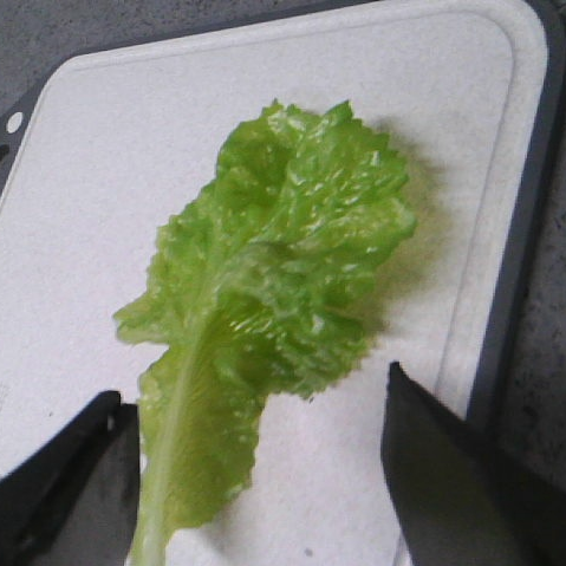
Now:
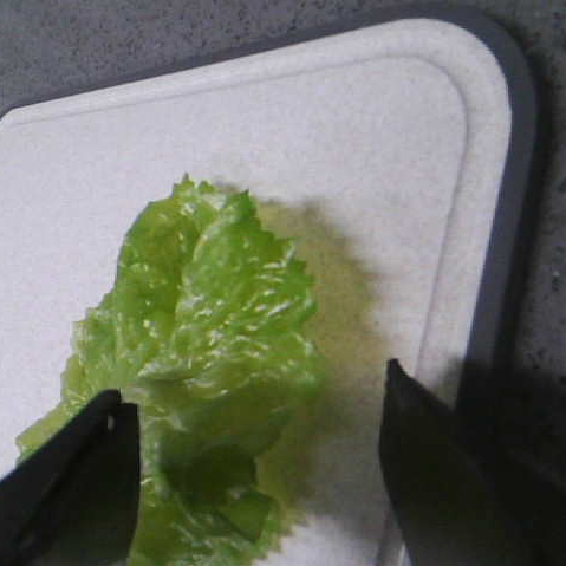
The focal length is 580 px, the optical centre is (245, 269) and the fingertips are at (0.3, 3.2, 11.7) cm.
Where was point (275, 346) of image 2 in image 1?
[372, 210]
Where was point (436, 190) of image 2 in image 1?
[489, 106]
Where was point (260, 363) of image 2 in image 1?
[356, 226]
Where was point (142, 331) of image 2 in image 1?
[239, 219]
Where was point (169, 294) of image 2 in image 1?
[261, 192]
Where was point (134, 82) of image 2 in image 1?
[209, 32]
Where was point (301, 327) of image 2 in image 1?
[396, 193]
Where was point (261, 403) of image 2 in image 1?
[356, 250]
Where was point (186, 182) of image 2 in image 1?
[275, 105]
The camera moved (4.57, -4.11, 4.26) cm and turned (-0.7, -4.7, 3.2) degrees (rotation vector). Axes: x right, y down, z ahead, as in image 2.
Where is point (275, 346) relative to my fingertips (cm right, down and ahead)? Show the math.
Match in image 1: (372, 210)
Lens distortion: small
Without the rotation = (372, 210) rotated by (0.7, 4.7, -3.2) degrees = (419, 193)
Disparity in y = 193 - 346 = -153 px
Pixels from centre = 193 - 269 = -76 px
Depth = (focal length * move down - pixels from centre * move ahead) / disparity = (580 * (-4.11) - (-76) * 4.26) / (-153) = (-2383.8 - (-323.76)) / (-153) = -2060.04 / (-153) = 13.5 cm
Right of the camera = (x - centre x) * depth / focal length = (275 - 245) * 13.5 / 580 = 0.7 cm
Down from the camera = (y - centre y) * depth / focal length = (346 - 269) * 13.5 / 580 = 1.8 cm
Offset = (right, down, depth) - fingertips = (0.7, 1.8, 13.5) - (0.3, 3.2, 11.7) = (0.4, -1.4, 1.8) cm
Between the fingers? no
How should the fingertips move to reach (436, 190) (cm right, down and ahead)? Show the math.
Match in image 1: (489, 106)
Lens distortion: small
Without the rotation = (489, 106) rotated by (0.7, 4.7, -3.2) degrees = (538, 77)
Disparity in y = 77 - 190 = -113 px
Pixels from centre = 77 - 269 = -192 px
Depth = (focal length * move down - pixels from centre * move ahead) / disparity = (580 * (-4.11) - (-192) * 4.26) / (-113) = (-2383.8 - (-817.92)) / (-113) = -1565.88 / (-113) = 13.9 cm
Right of the camera = (x - centre x) * depth / focal length = (436 - 245) * 13.9 / 580 = 4.6 cm
Down from the camera = (y - centre y) * depth / focal length = (190 - 269) * 13.9 / 580 = -1.9 cm
Offset = (right, down, depth) - fingertips = (4.6, -1.9, 13.9) - (0.3, 3.2, 11.7) = (4.3, -5.1, 2.2) cm
Between the fingers? no
